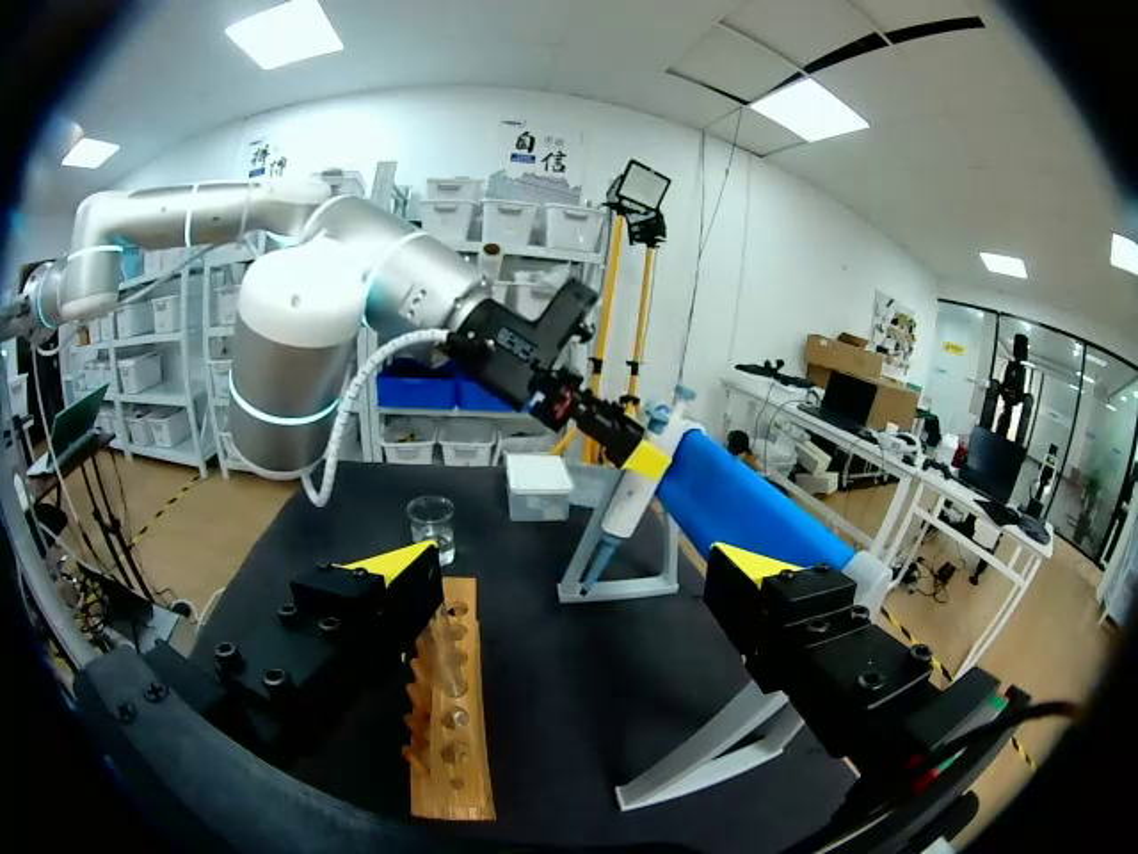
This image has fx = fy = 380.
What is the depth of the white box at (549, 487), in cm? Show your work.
True span ≈ 10.2 cm
Edge pixels: (509, 487), (571, 487)
Span in pixels = 571 - 509 = 62 px
Distance = focal length × true span / span in pixels = 380 × 10.2 / 62 = 62.5 cm
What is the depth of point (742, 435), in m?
1.83
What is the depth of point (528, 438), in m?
2.25
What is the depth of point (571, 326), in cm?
27.5
